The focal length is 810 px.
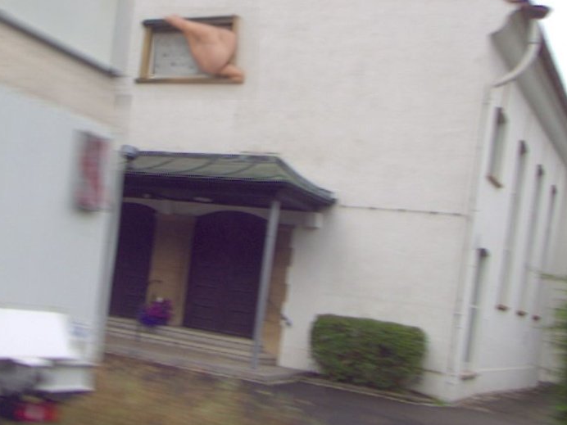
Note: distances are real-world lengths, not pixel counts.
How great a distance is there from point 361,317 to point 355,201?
6.57ft

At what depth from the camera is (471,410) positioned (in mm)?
13617

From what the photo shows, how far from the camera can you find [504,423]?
1260 cm

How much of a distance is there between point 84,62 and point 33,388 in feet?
5.94

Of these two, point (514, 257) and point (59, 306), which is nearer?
point (59, 306)

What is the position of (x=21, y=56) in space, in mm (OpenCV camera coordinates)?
(-1349, -775, 4099)

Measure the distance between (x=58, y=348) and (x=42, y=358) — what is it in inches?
7.1

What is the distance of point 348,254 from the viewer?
48.7 ft

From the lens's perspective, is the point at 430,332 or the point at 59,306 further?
the point at 430,332

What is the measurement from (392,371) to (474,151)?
12.5 feet

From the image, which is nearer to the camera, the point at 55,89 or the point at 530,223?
the point at 55,89

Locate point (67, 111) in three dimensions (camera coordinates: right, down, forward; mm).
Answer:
(-1194, -534, 4401)

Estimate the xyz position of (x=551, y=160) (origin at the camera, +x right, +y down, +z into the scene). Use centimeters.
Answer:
(660, -119, 2174)

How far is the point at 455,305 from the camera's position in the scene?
14.1 metres

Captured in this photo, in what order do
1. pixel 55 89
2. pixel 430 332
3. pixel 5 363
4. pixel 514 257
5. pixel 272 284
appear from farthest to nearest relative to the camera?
pixel 514 257 > pixel 272 284 > pixel 430 332 > pixel 55 89 > pixel 5 363

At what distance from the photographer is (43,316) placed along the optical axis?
424 cm

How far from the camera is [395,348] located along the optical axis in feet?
44.3

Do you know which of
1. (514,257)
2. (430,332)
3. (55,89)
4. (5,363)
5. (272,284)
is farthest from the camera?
(514,257)

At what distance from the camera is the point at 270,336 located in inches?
598

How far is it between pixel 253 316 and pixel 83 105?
1160 centimetres

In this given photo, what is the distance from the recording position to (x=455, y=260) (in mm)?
14079

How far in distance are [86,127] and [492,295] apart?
13.5 meters

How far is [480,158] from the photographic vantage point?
14.6 metres
